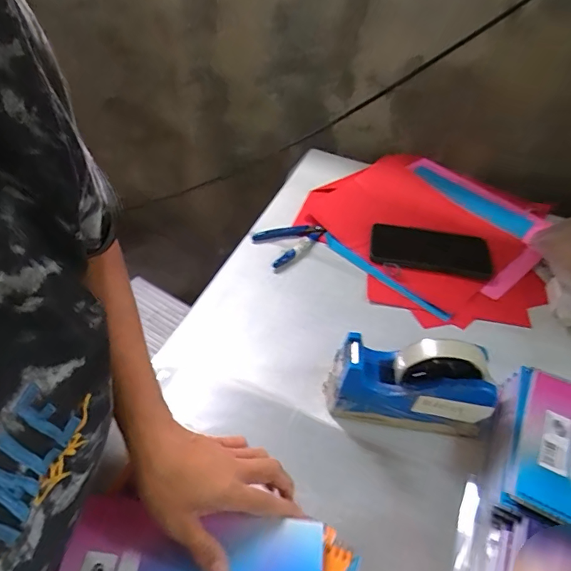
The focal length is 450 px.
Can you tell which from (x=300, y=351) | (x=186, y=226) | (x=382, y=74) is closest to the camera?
(x=300, y=351)

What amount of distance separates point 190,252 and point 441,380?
37.75 inches

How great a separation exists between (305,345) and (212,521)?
24.1 centimetres

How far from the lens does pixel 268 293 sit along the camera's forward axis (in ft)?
2.00

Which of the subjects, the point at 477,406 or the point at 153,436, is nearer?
the point at 153,436

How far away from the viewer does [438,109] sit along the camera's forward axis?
88.1 centimetres

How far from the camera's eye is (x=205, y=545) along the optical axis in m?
0.33

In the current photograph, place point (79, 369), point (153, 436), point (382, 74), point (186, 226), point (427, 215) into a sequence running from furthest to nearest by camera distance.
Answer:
point (186, 226) > point (382, 74) > point (427, 215) > point (153, 436) > point (79, 369)

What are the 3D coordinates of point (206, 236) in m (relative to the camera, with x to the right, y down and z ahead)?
(-0.221, -0.136, 1.243)

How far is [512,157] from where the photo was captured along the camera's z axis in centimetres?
95.1

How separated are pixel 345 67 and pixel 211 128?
0.38 m

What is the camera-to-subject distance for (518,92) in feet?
2.61

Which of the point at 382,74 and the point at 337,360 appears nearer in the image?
the point at 337,360

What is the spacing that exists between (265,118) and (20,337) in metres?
0.85

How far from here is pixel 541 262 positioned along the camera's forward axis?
66.8cm

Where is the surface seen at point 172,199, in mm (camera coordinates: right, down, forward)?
(-312, -237, 1229)

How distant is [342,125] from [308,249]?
35.3 centimetres

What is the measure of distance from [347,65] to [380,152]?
0.18m

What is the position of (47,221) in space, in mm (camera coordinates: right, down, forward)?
(-116, -31, 215)

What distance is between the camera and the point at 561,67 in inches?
29.26

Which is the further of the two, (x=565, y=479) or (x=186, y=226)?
(x=186, y=226)

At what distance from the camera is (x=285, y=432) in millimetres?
474

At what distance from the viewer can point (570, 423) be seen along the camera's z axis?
1.465 ft
